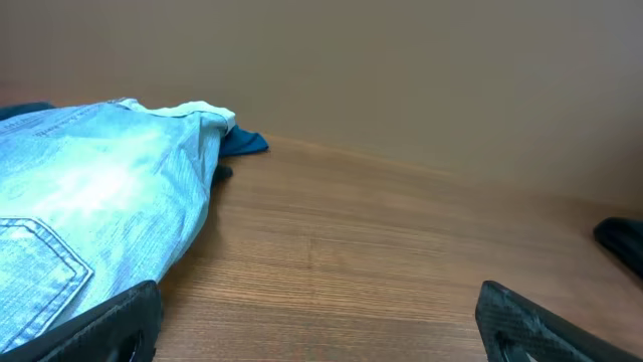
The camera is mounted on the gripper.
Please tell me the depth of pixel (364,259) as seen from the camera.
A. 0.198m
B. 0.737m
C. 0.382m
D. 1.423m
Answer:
C
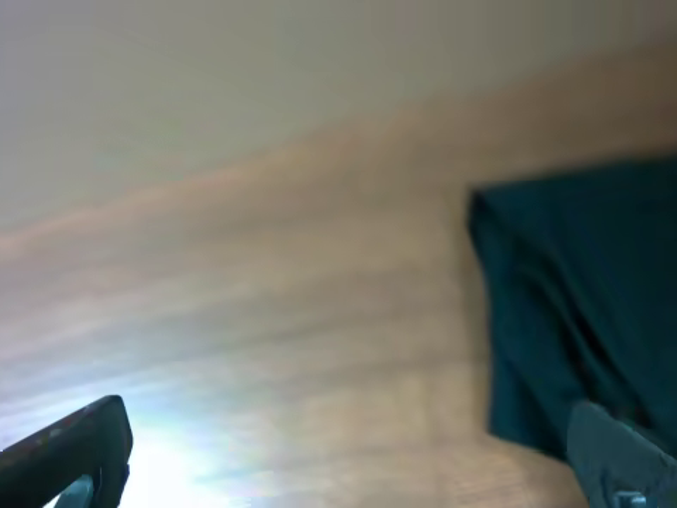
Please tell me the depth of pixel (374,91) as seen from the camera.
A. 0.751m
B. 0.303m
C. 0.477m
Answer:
C
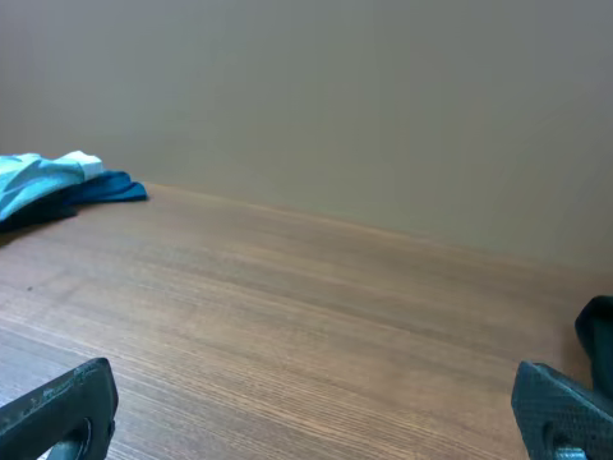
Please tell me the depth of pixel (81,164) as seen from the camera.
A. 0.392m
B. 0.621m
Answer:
B
